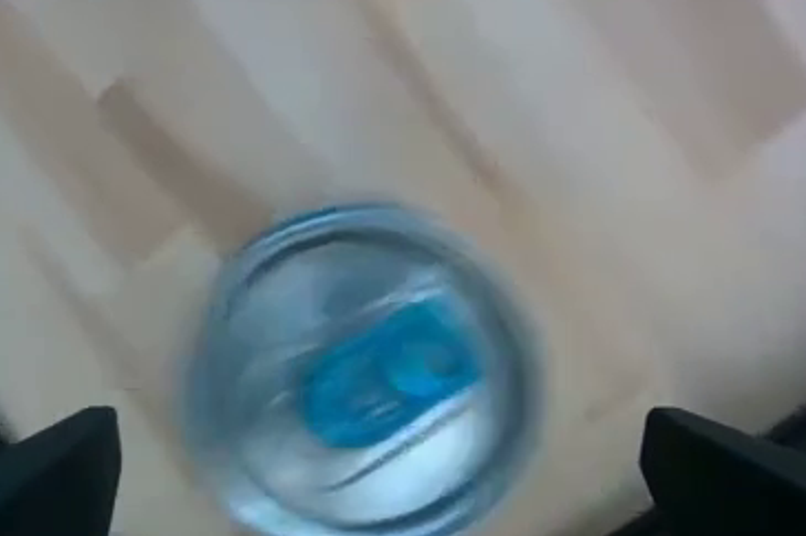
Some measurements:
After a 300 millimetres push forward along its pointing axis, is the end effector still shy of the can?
No.
